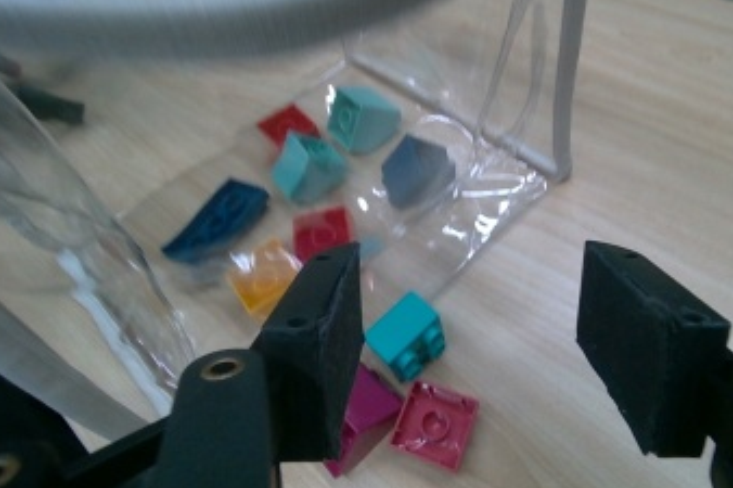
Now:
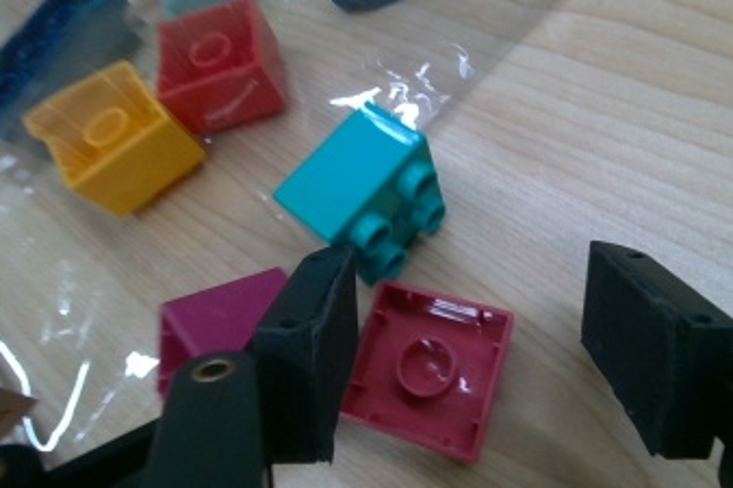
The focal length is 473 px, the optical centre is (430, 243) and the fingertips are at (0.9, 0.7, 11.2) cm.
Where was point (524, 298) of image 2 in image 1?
[487, 391]
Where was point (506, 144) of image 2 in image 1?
[482, 303]
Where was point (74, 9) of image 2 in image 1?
[239, 195]
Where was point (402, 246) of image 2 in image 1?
[420, 364]
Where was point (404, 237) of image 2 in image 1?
[422, 359]
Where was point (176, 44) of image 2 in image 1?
[303, 230]
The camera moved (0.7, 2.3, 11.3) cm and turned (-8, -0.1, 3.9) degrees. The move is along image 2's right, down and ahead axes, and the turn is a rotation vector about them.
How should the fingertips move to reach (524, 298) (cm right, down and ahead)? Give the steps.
Match in image 1: (487, 391)
Lens distortion: small
Without the rotation = (487, 391) rotated by (8, 0.1, -3.9) degrees = (493, 317)
Parallax in x = 493 - 524 = -31 px
Pixels from centre = 493 - 430 = 63 px
Depth = (focal length * move right - pixels from centre * move ahead) / parallax = (473 * 0.7 - 63 * 11.3) / (-31) = (331.1 - 711.9) / (-31) = -380.8 / (-31) = 12.3 cm
Right of the camera = (x - centre x) * depth / focal length = (524 - 430) * 12.3 / 473 = 2.4 cm
Down from the camera = (y - centre y) * depth / focal length = (298 - 243) * 12.3 / 473 = 1.4 cm
From the fingertips = (right, down, depth) - fingertips = (2.4, 1.4, 12.3) - (0.9, 0.7, 11.2) = (1.5, 0.7, 1.1) cm
Between the fingers? maybe
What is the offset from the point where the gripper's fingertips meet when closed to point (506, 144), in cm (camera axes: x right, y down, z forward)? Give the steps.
Match in image 1: (482, 303)
Lens distortion: small
Without the rotation = (482, 303) rotated by (8, 0.1, -3.9) degrees = (484, 233)
Parallax in y = 233 - 144 = 89 px
Pixels from centre = 233 - 243 = -10 px
Depth = (focal length * move down - pixels from centre * move ahead) / parallax = (473 * 2.3 - (-10) * 11.3) / 89 = (1087.9 - (-113)) / 89 = 1200.9 / 89 = 13.5 cm
Right of the camera = (x - centre x) * depth / focal length = (506 - 430) * 13.5 / 473 = 2.2 cm
Down from the camera = (y - centre y) * depth / focal length = (144 - 243) * 13.5 / 473 = -2.8 cm
From the fingertips = (right, down, depth) - fingertips = (2.2, -2.8, 13.5) - (0.9, 0.7, 11.2) = (1.3, -3.5, 2.3) cm
Between the fingers? no
